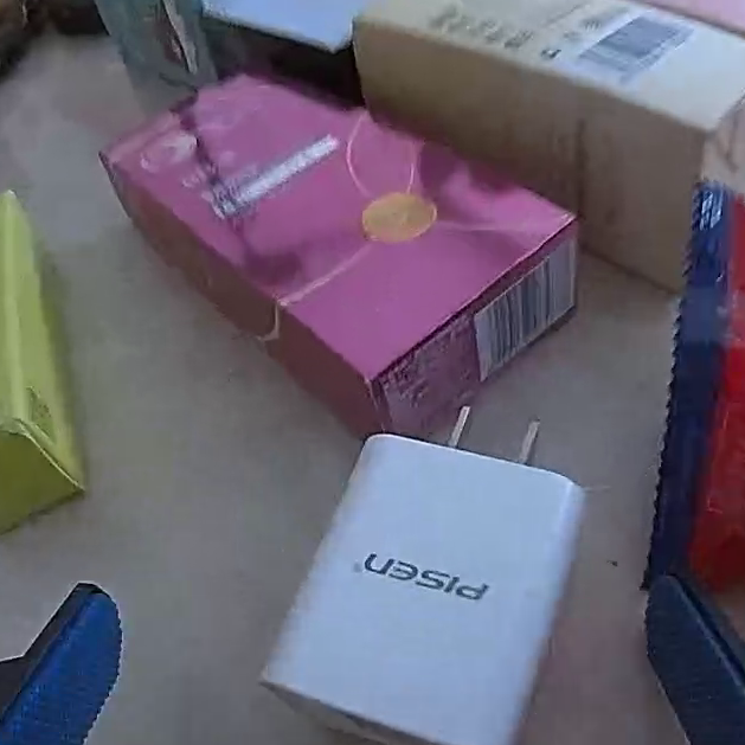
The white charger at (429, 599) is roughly 4cm across.
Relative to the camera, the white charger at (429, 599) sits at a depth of 10cm.
